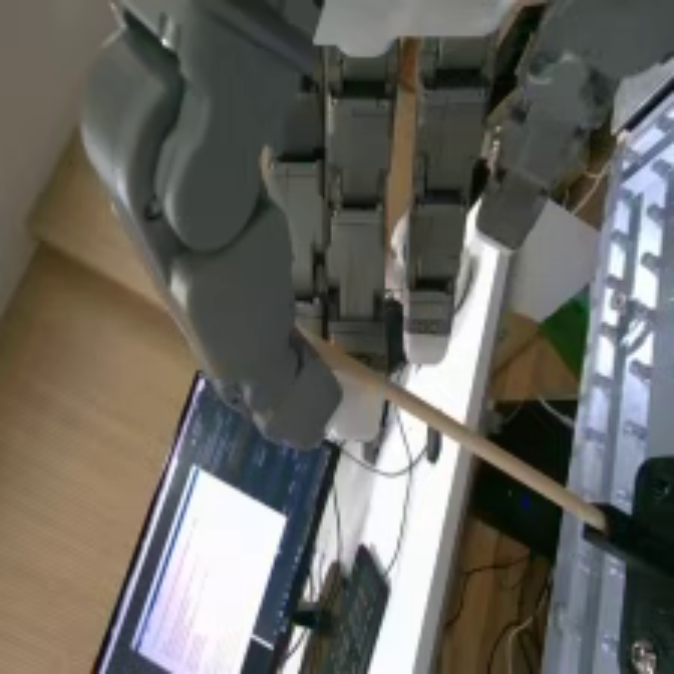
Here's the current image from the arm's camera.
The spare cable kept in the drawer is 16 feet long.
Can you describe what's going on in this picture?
A grey robotic hand is seen up close with a thin wooden stick by its fingers, above a white desk with a lit screen and a keyboard, with a metal frame on the right.

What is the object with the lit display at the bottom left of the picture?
A computer screen.

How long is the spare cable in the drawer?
16 feet.

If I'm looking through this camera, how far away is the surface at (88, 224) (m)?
approximately 2.35m

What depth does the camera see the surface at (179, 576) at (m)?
approximately 0.80m

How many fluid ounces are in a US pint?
There are 16 US fluid ounces in a US pint.

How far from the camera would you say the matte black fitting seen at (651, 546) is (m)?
approximately 0.14m

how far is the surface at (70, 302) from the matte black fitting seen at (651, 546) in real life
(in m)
approximately 2.89m

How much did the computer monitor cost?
The photo doesn't show what the monitor cost, so I can't tell.

